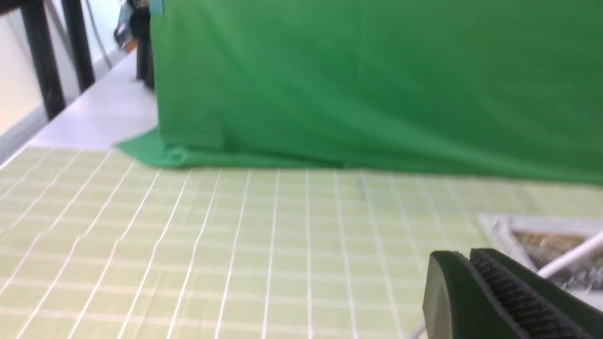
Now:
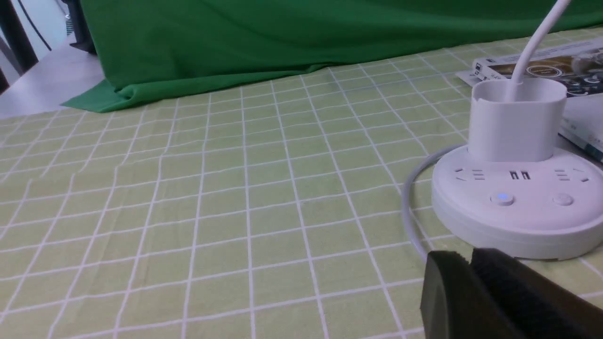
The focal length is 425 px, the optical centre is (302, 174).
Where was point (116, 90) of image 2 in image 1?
[166, 147]
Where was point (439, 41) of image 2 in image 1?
[469, 170]
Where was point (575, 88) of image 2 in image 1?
[580, 281]
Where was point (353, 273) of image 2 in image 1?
out of view
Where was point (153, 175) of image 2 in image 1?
[186, 261]
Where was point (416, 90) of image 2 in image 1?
[438, 223]
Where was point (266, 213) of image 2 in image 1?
[280, 338]
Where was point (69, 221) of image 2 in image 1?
[106, 296]
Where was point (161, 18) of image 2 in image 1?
[223, 96]
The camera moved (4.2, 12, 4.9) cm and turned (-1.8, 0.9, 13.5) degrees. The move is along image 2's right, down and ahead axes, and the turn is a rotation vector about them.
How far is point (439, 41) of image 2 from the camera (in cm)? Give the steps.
Match in image 1: (469, 170)
Lens distortion: small
Corrected for the turn = (469, 170) rotated by (1.8, -0.9, -13.5) degrees = (455, 119)
Parallax in y = 119 − 41 = 78 px
Pixels from centre = 119 − 174 = -55 px
Depth = (focal length × move down − pixels from centre × move ahead) ÷ parallax = (425 × 12 − (-55) × 4.9) ÷ 78 = (5100 − (-269.5)) ÷ 78 = 5369.5 ÷ 78 = 68.8 cm
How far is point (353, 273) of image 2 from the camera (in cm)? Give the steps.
Match in image 1: out of view, so can't triangulate
Depth by eye ≈ 31.9 cm
